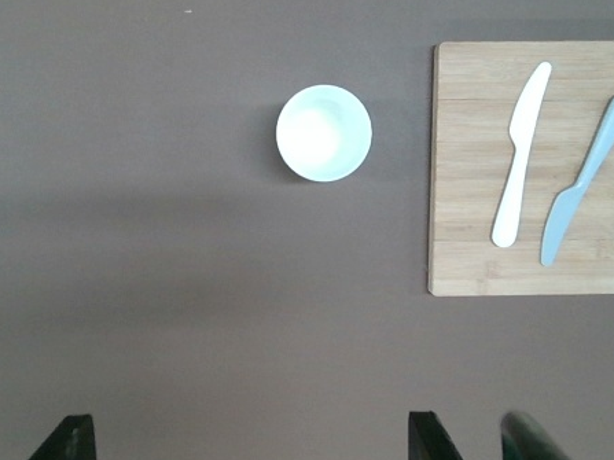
Q1. Estimate the camera's range to the surface at column 319, row 201.
A1. approximately 20.2 inches

Q2. Compute the norm of the vector from the surface at column 184, row 437 to the surface at column 319, row 201.
A2. approximately 11.0 inches

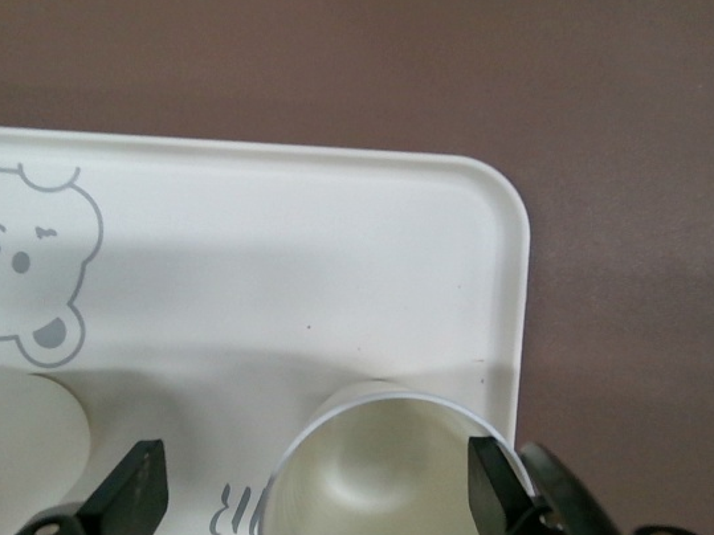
Q3. Estimate the camera's range to the surface at column 484, row 72.
A3. approximately 8.9 inches

Q4. Compute the norm of the vector from the surface at column 388, row 90 to the surface at column 603, row 195.
A4. approximately 4.1 inches

